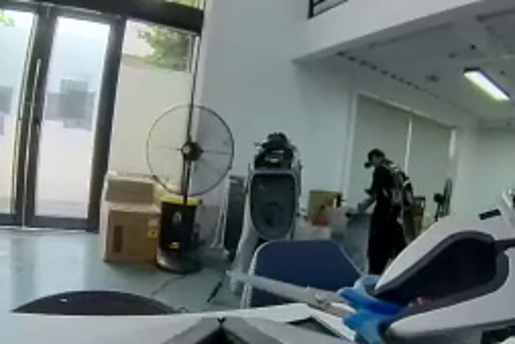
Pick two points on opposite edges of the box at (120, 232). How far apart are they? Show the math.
Real size ≈ 53.0 cm
Opposite edges: (100, 232), (157, 232)
Size in the image = 157 - 100 = 57 px
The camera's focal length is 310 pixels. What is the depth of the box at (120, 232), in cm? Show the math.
Distance from the camera = focal length × real size / size in the image = 310 × 53.0 / 57 = 288.2 cm
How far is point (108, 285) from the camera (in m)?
2.265
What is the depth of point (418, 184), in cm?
549.4
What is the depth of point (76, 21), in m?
3.286
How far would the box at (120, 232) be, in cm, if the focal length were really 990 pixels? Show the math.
Distance from the camera = focal length × real size / size in the image = 990 × 53.0 / 57 = 920.5 cm
